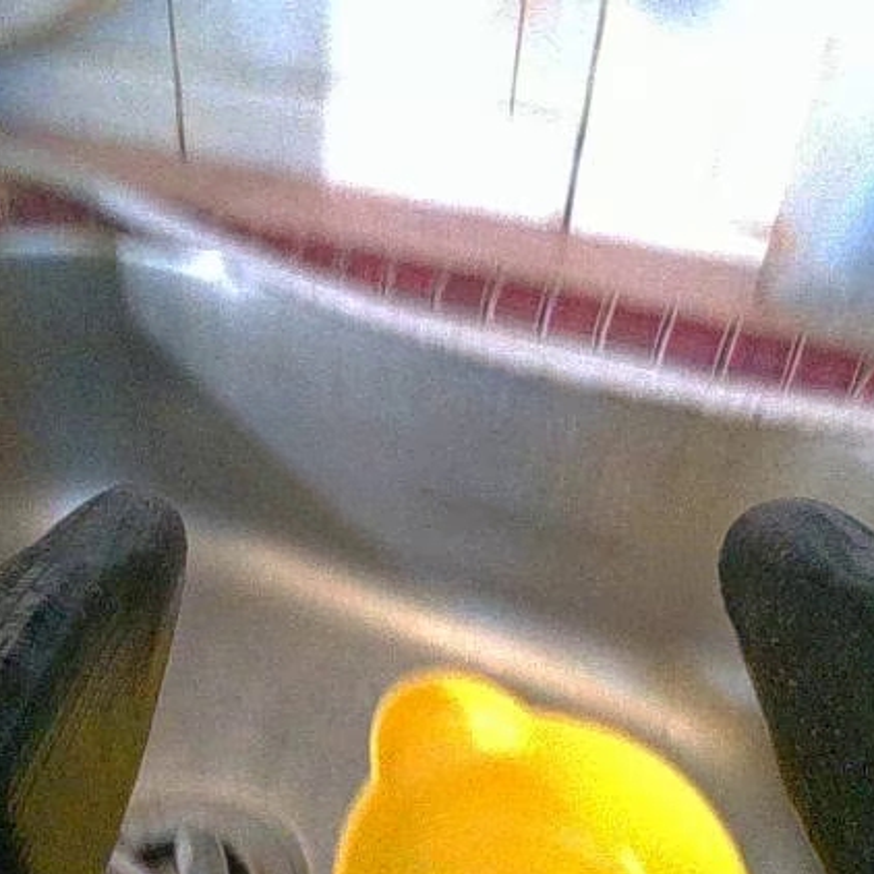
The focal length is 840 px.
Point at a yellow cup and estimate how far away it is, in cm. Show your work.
Location: (547, 868)
Edge pixels: (342, 832), (727, 832)
Apparent span = 727 - 342 = 385 px
Real span ≈ 10.7 cm
Distance = focal length · real span / apparent span = 840 · 10.7 / 385 = 23.3 cm
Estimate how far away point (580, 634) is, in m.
0.309
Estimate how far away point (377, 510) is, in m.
0.330
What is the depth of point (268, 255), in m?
0.301
